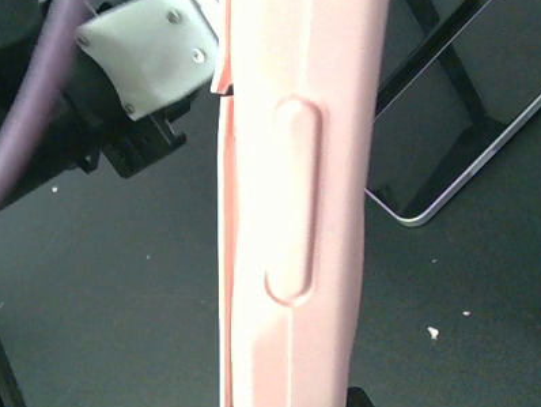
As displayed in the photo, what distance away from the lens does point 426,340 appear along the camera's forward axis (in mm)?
247

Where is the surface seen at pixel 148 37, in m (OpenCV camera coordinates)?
(-0.054, -0.073, 0.241)

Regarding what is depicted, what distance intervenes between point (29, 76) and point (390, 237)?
0.18m

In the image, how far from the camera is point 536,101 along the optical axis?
0.27 meters

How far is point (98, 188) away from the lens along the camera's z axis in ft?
1.47

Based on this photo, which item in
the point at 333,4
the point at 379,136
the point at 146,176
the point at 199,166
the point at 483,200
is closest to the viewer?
the point at 333,4

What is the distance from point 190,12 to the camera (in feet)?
0.79

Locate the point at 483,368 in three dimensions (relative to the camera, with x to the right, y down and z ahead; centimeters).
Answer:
(9.4, 7.3, 22.8)

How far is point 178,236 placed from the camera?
0.37m

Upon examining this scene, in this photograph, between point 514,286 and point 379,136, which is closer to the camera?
point 514,286

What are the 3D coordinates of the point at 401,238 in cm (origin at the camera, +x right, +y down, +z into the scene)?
(7.0, 1.9, 27.9)

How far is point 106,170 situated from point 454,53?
0.29 m

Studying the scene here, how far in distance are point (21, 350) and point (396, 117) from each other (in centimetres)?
32.5

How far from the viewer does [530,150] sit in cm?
26.3

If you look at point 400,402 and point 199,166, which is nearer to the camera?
point 400,402

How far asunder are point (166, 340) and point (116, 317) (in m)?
0.05

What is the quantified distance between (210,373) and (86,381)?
105 millimetres

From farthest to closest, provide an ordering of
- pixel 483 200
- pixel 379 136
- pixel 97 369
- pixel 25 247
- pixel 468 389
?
pixel 25 247, pixel 97 369, pixel 379 136, pixel 483 200, pixel 468 389

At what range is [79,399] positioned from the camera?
13.82 inches

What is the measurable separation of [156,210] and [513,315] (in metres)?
0.26

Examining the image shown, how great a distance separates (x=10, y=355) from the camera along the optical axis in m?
0.41

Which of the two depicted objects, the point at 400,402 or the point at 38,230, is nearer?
the point at 400,402

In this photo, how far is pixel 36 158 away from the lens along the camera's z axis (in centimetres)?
23.9
